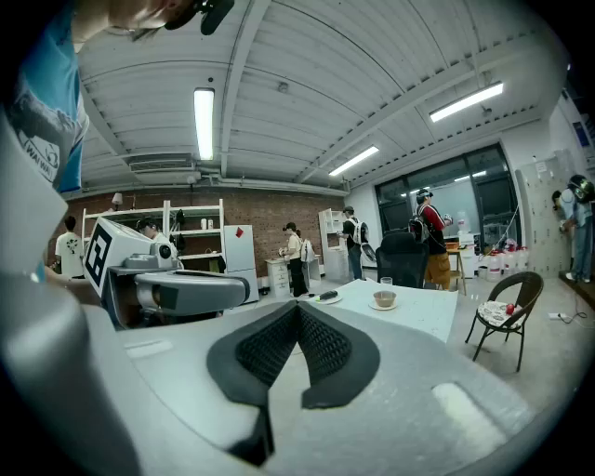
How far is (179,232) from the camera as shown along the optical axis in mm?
1962

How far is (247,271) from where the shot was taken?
2525 mm

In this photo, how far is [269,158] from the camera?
2524mm

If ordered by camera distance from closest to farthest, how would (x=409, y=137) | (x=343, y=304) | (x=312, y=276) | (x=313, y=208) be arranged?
(x=343, y=304), (x=409, y=137), (x=312, y=276), (x=313, y=208)

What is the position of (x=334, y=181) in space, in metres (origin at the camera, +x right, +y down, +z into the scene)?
(1.161, -1.625, 4.233)

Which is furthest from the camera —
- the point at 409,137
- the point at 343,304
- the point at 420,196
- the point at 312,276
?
the point at 312,276

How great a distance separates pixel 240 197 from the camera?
315.6 cm

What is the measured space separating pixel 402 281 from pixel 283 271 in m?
2.28

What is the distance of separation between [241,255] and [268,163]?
2063mm

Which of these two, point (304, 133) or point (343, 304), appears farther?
point (304, 133)

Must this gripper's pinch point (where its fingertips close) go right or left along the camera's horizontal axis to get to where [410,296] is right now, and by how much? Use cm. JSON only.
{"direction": "right", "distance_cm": 62.3}

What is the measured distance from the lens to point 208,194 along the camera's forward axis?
9.235 ft

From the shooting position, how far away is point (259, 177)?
3.50 meters

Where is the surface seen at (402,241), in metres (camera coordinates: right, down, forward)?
(0.947, 0.076, 1.101)

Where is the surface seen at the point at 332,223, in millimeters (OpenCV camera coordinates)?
(1005, -270, 3985)

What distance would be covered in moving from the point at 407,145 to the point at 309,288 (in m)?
3.93

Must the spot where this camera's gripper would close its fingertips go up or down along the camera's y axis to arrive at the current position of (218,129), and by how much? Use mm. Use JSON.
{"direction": "up", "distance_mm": 1631}

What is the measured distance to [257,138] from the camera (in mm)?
2052

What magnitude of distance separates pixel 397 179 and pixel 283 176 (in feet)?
10.70

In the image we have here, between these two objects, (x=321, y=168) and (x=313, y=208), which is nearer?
(x=321, y=168)

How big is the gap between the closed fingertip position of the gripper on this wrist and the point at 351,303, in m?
0.74

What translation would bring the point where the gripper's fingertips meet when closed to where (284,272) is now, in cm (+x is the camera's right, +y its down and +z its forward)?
(-26.5, 80.7, 283.3)

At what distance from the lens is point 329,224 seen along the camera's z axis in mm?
3989

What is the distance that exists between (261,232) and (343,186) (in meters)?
3.08

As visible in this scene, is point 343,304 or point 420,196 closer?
point 343,304

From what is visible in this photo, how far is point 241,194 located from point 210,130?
192.5 cm

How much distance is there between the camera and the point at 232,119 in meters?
1.56
